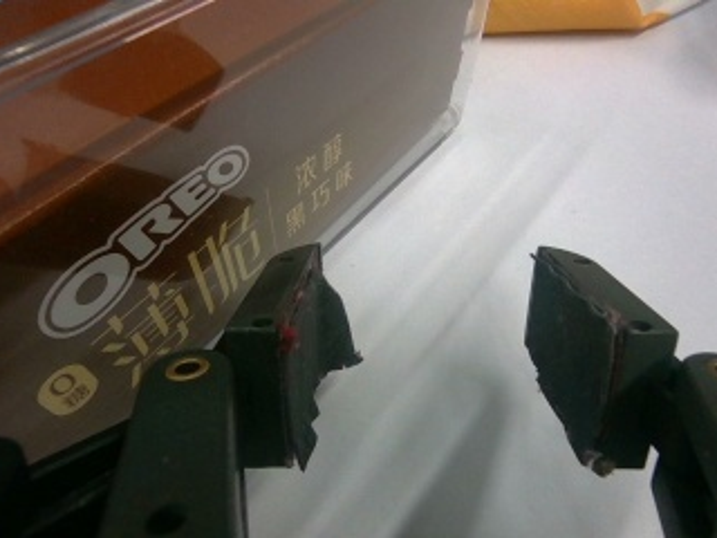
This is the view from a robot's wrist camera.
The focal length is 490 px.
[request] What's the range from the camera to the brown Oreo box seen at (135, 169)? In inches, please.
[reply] 2.8 in
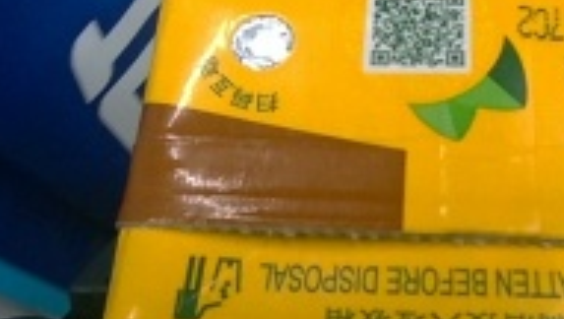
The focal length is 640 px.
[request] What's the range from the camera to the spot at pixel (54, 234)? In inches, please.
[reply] 4.7 in
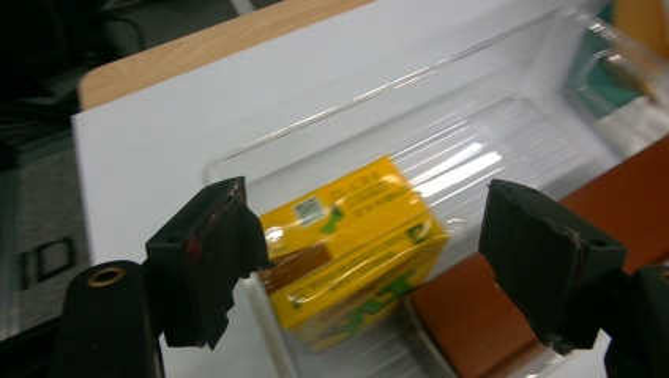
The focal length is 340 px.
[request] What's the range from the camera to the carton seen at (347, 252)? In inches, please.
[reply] 4.5 in
